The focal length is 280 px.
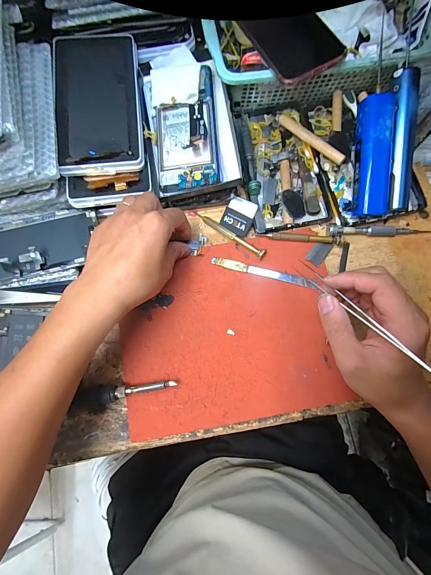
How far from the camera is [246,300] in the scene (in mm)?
338

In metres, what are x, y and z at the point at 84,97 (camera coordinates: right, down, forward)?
(-0.157, -0.228, 0.341)

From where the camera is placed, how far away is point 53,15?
0.316 metres

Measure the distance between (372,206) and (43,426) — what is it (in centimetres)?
38.7

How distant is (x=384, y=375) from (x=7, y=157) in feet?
1.317

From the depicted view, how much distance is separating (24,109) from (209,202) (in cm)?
21.6

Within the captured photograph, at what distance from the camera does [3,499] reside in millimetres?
204

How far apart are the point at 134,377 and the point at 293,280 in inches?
8.45

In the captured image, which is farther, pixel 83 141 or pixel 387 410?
pixel 83 141

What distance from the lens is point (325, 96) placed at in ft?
1.226

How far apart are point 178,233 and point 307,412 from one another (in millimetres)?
248

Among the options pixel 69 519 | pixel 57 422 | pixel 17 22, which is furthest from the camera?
pixel 69 519

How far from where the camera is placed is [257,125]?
377mm

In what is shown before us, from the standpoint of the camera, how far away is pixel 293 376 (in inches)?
12.40

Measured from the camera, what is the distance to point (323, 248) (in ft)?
1.134

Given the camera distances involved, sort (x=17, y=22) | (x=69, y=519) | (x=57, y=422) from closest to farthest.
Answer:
(x=57, y=422) → (x=17, y=22) → (x=69, y=519)

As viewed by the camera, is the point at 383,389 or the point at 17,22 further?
the point at 17,22

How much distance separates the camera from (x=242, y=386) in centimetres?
31.4

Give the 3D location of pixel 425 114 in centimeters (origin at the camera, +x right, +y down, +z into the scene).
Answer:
(23.4, -19.3, 31.7)

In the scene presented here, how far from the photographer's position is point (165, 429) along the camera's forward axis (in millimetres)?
307

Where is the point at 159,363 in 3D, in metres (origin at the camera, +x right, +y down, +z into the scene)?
(-0.063, 0.086, 0.322)

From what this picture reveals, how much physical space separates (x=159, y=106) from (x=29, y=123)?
0.141m

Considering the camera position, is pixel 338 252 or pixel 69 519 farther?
pixel 69 519
